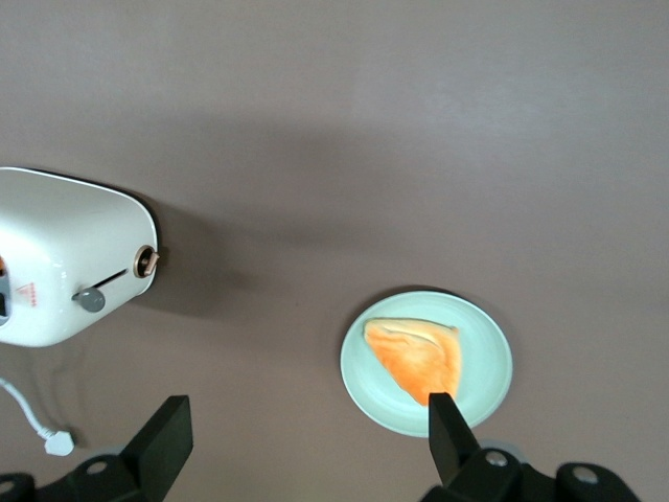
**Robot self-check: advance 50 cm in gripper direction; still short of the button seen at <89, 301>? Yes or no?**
no

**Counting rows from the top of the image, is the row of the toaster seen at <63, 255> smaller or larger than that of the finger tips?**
The row number is smaller for the toaster seen at <63, 255>.

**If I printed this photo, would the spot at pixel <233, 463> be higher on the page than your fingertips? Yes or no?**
No.

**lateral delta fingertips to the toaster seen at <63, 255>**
I'd say 23.8 cm left.

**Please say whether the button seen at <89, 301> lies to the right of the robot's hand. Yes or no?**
no

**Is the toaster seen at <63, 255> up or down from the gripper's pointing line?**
The gripper should go up.

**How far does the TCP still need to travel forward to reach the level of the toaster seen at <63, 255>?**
About 20.5 cm, forward only.

